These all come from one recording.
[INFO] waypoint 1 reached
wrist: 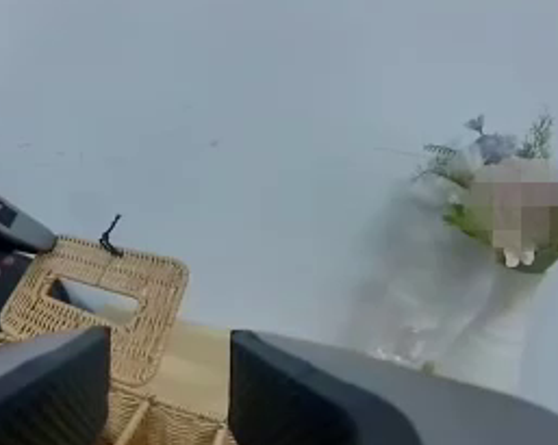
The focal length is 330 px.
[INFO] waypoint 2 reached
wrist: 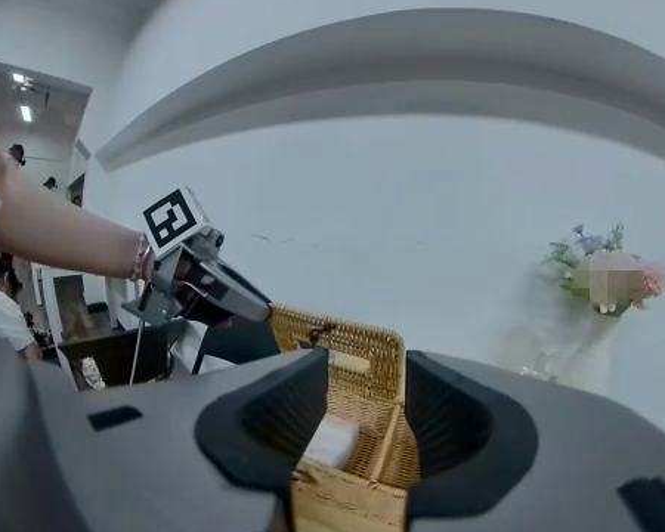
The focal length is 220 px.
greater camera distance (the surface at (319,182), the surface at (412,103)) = the surface at (319,182)
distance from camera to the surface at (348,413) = 30 centimeters
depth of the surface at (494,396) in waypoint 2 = 6 centimeters
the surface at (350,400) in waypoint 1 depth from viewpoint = 8 centimeters
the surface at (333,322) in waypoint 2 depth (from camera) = 24 centimeters
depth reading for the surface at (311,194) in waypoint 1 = 45 centimeters
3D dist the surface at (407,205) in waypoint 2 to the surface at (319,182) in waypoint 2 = 23 centimeters
